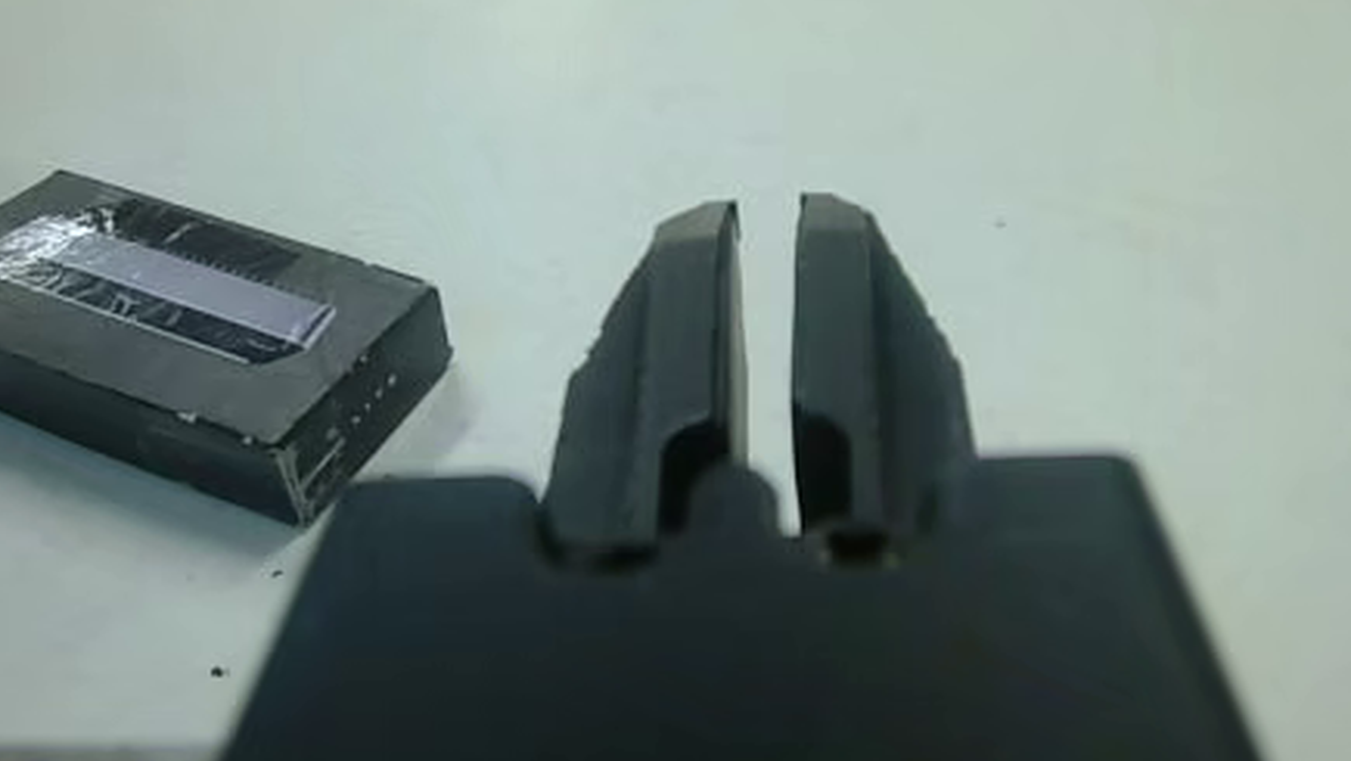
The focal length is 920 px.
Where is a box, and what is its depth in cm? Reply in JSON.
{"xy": [156, 337], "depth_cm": 19.9}
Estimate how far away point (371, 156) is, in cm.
31.0
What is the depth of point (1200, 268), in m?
0.28
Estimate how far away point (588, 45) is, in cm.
38.9
